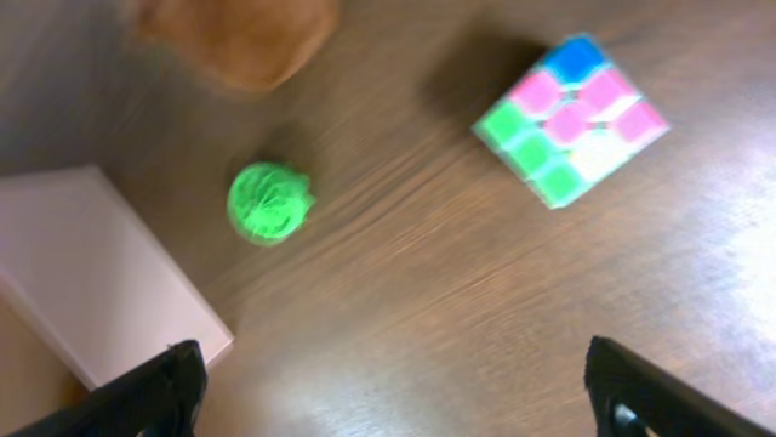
Q1. If pixels are streamed from the bottom row upward, does the brown plush arrive after the colour cube @ (x=570, y=125)?
A1. yes

Q2. If the image were wrongly displayed as its mirror image, which way would one look from the colour cube @ (x=570, y=125) to find the brown plush, left or right?
A2. right

Q3. Which side of the photo, top or bottom, should a crop start from so that the brown plush disappears before the colour cube @ (x=570, y=125)?
A3. top

Q4. Suppose someone rolled the colour cube @ (x=570, y=125) directly at the brown plush. Would it head toward the left or right of the photo?
A4. left

